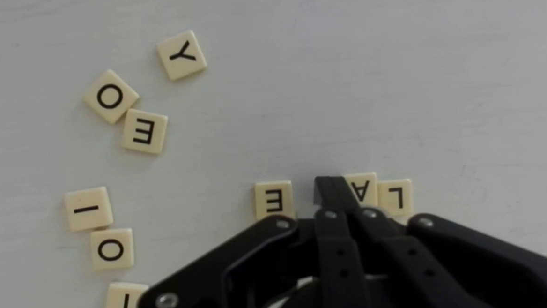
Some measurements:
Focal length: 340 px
pixel (112, 292) distance from the tile located at (365, 185) (mm): 136
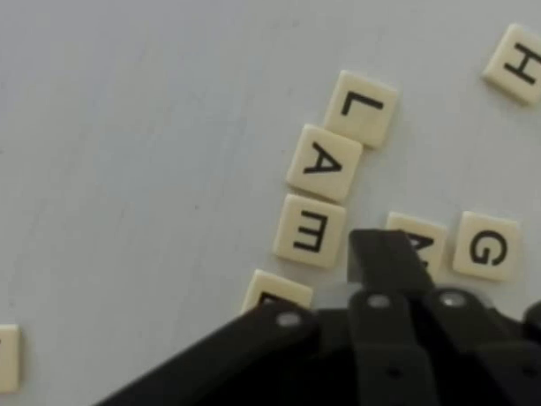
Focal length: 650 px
pixel (215, 47) distance from the tile half hidden located at (425, 235) (mm): 85
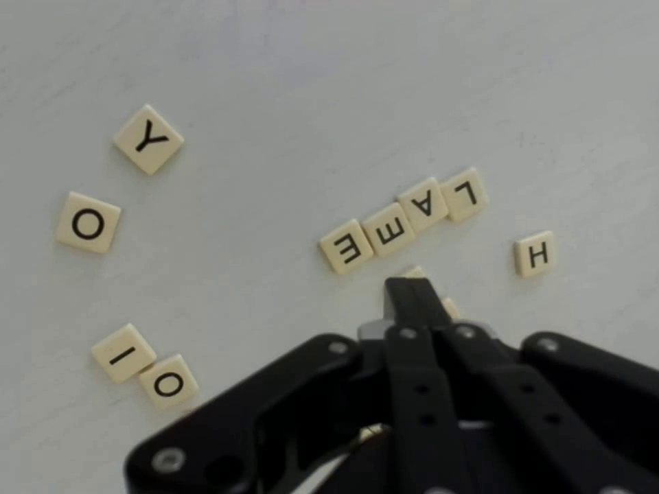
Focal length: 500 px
the tile located at (423, 206) distance from pixel (483, 254) (mm): 42
